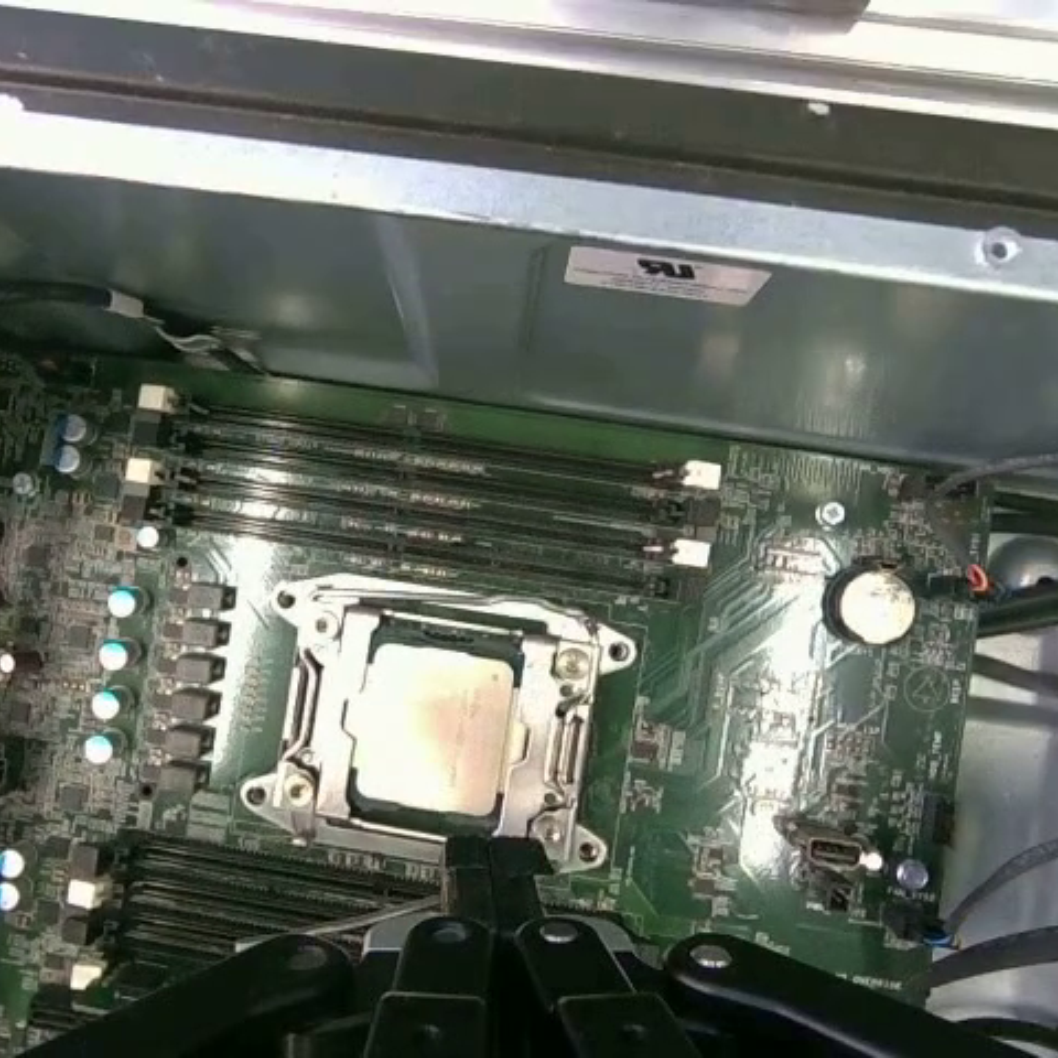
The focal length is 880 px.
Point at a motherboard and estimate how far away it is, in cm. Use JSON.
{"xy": [298, 633], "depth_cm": 25.3}
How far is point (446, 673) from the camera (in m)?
0.242
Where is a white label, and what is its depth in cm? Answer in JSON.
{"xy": [618, 270], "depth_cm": 14.0}
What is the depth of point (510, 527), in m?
0.249
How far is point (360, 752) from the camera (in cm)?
24.4
